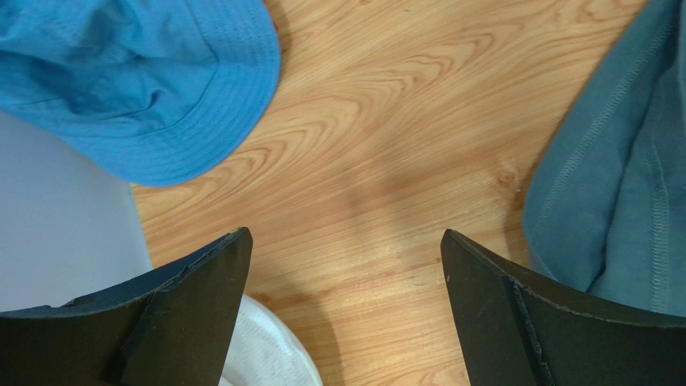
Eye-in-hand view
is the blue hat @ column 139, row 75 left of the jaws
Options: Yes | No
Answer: Yes
